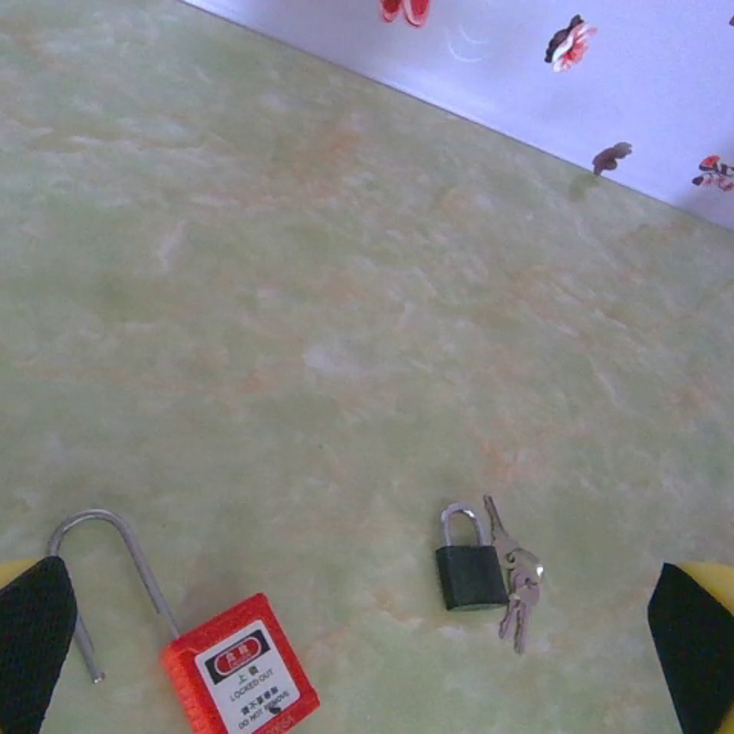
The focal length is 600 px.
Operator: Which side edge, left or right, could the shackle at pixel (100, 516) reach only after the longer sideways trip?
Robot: right
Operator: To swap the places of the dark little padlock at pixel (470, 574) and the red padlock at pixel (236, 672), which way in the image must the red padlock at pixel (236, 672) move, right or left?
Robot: right
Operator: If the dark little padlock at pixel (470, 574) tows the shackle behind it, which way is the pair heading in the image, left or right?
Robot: right
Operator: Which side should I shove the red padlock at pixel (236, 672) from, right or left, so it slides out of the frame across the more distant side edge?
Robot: left
